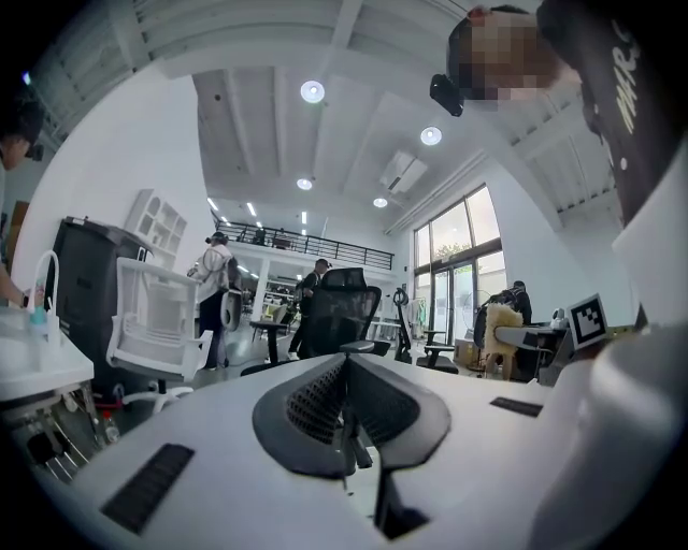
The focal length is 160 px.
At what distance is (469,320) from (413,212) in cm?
395.1

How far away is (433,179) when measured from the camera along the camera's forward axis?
14.750 ft

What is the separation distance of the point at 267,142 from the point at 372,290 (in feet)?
18.892

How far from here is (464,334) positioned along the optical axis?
349.0 cm

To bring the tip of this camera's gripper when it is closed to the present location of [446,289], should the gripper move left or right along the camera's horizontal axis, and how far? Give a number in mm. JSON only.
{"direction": "right", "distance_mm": 3014}

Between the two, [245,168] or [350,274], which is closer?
[350,274]

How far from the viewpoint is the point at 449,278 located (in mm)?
4279

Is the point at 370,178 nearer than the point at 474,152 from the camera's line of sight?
No

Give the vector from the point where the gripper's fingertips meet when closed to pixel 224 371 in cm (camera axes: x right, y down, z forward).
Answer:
(-142.9, 109.7, 136.9)

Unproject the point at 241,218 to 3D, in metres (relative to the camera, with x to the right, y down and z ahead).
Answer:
(-4.135, -2.196, 5.665)

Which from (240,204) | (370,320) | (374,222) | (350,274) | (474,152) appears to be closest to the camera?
(370,320)

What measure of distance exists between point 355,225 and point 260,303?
469.8cm

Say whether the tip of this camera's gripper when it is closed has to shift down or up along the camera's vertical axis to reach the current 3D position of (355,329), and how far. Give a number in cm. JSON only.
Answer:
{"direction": "down", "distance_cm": 28.6}

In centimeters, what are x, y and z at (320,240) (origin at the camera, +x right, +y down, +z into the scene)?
(-93.6, -129.5, 615.4)

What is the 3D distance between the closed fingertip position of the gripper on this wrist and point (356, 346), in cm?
53.0

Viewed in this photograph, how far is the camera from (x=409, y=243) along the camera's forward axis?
6.073 meters

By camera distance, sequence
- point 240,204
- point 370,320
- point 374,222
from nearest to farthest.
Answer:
point 370,320 → point 240,204 → point 374,222

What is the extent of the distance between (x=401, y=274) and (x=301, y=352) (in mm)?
5818

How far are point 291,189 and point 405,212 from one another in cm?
436.4

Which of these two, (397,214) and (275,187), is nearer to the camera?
(275,187)

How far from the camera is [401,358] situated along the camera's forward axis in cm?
132.7

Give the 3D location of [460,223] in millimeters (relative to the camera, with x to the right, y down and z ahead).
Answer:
(3473, -1497, 4189)

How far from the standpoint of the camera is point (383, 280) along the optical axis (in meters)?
6.645

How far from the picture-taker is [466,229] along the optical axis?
3.969 m

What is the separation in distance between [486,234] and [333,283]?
14.310 feet

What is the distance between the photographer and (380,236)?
6.825 meters

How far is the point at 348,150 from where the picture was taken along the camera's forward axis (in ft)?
14.210
